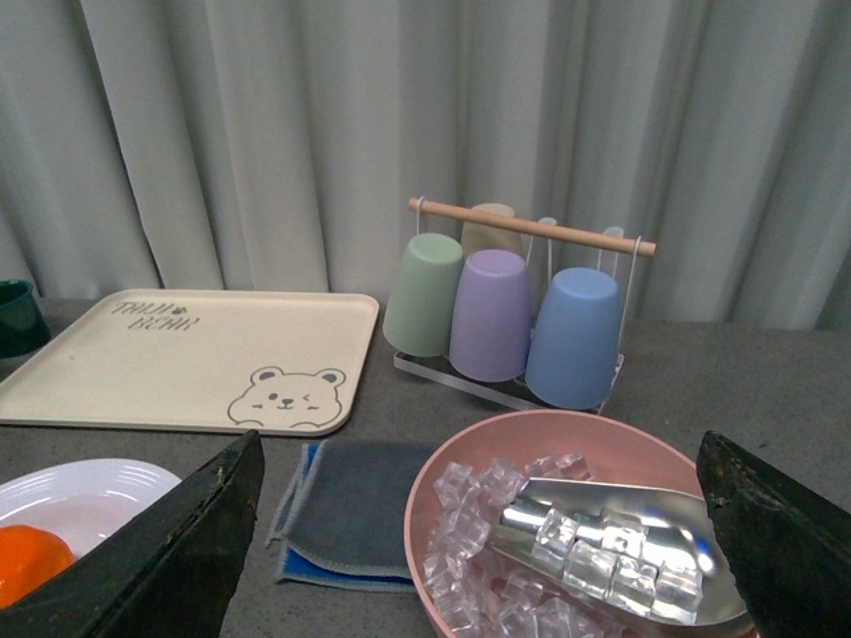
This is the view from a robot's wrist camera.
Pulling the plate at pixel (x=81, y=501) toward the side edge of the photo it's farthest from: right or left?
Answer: Right.
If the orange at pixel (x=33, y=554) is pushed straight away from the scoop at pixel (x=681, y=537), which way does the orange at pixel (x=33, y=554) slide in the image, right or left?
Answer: Left.
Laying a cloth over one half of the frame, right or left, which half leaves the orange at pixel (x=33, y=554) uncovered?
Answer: Right.
